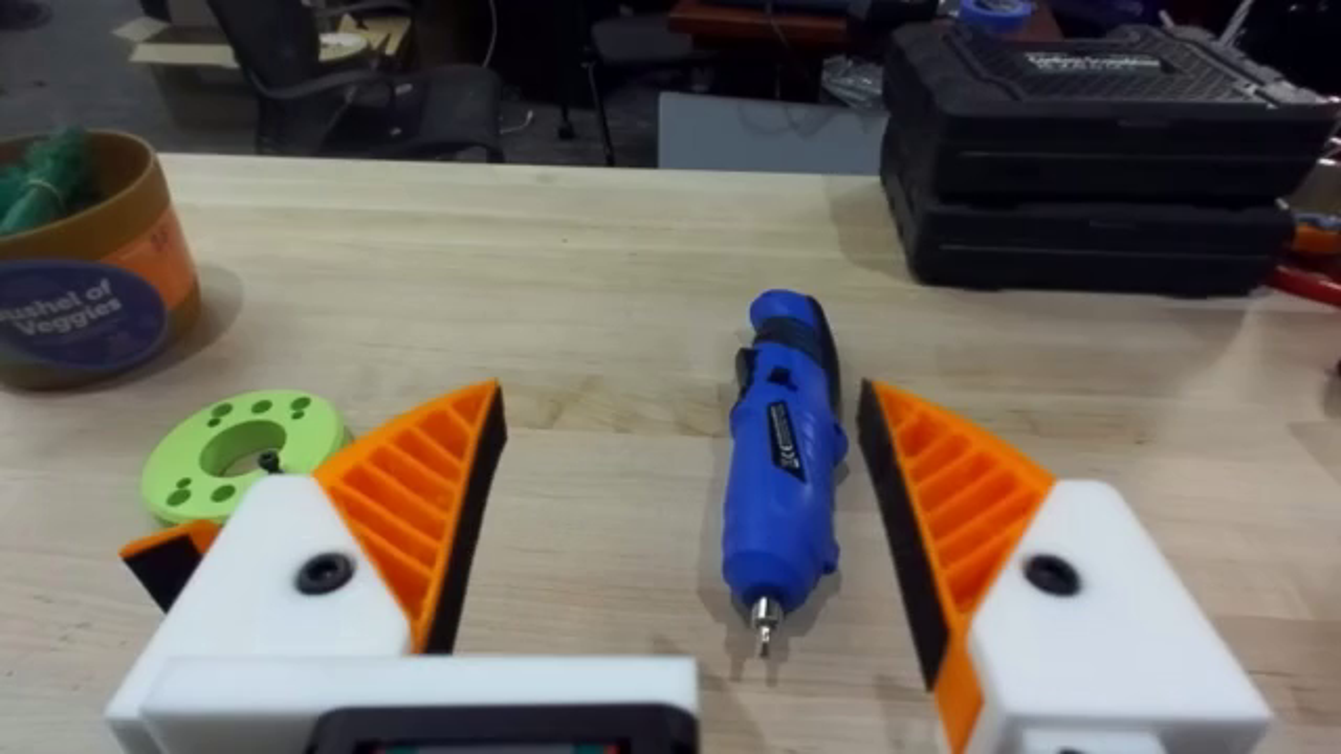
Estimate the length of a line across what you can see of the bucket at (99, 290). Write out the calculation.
Actual size ≈ 14.4 cm
Opposite edges: (100, 132), (100, 378)
Apparent size = 378 - 132 = 246 px
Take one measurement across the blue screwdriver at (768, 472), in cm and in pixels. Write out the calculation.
Actual size ≈ 4.6 cm
Opposite edges: (729, 471), (833, 476)
Apparent size = √((833 - 729)² + (476 - 471)²) = 104 px
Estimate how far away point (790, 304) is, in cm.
43.7
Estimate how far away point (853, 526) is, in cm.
36.1
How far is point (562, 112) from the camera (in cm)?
282.9
